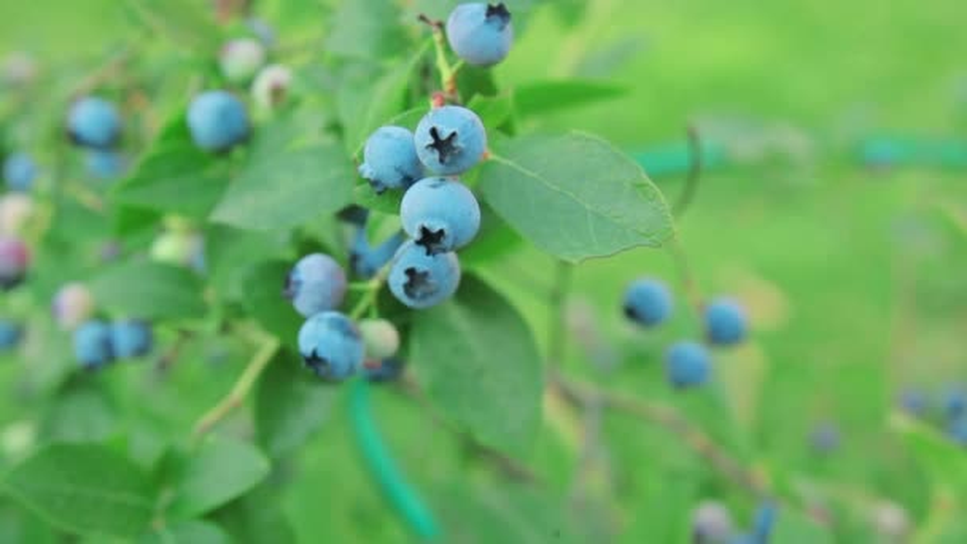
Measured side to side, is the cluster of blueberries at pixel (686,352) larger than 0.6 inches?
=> Yes
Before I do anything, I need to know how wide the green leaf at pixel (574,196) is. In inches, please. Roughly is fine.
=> 1 inch
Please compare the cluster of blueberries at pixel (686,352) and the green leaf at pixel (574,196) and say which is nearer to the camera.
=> The green leaf
